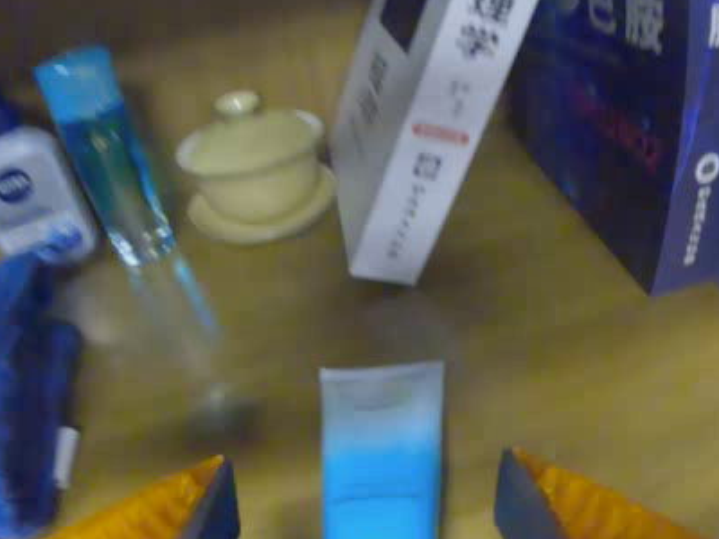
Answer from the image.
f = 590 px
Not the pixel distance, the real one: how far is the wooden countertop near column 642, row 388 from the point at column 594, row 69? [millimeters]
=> roughly 163mm
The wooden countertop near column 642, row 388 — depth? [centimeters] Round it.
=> Roughly 20cm.
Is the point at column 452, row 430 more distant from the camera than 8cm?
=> yep
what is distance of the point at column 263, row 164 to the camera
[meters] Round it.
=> 0.28m or so.
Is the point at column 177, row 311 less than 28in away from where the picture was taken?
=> yep
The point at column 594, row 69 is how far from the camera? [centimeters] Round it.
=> About 24cm.
